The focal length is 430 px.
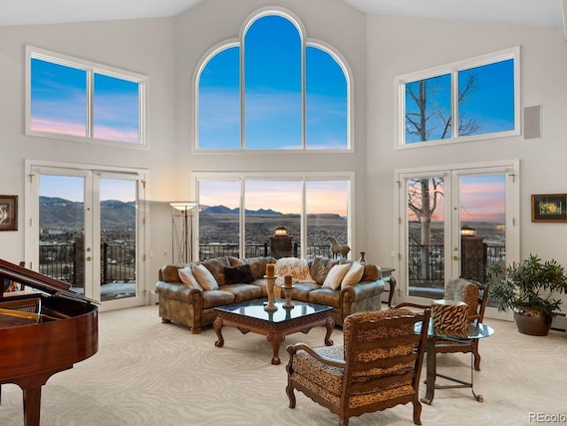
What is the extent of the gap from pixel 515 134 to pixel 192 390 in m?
6.23

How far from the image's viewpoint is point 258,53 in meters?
9.01

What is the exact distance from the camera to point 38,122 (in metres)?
6.95

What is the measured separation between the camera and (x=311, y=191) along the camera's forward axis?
8.98 meters

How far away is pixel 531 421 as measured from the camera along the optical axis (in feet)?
11.5

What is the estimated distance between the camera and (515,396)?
157 inches

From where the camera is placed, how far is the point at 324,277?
7.34m

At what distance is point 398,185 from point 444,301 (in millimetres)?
4671

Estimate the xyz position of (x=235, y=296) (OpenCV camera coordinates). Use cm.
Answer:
(-75, 131, 663)

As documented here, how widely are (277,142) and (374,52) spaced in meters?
2.70

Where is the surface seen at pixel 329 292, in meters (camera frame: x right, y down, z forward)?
(0.70, 1.22, 6.55)

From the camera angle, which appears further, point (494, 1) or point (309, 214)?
point (309, 214)

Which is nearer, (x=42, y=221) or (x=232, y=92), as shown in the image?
(x=42, y=221)

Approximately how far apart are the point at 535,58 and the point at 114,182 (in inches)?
295

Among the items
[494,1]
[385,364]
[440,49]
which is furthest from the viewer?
[440,49]

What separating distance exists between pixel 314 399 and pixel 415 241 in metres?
5.45

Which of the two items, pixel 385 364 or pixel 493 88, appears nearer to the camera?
pixel 385 364

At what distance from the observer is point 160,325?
6.66 m

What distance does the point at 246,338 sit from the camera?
589 centimetres

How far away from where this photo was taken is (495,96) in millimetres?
7383

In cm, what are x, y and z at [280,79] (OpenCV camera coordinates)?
(-7, -283, 903)

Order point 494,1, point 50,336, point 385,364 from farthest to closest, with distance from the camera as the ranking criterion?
point 494,1, point 385,364, point 50,336

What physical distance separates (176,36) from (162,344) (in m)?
6.35
